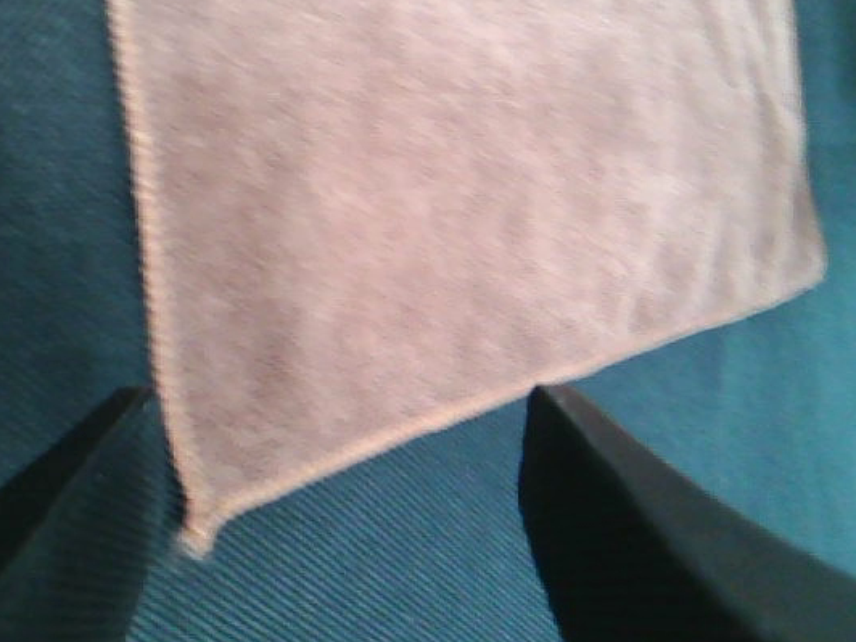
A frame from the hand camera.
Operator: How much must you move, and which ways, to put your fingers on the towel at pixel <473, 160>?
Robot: right by 38 millimetres; up by 14 millimetres; forward by 109 millimetres
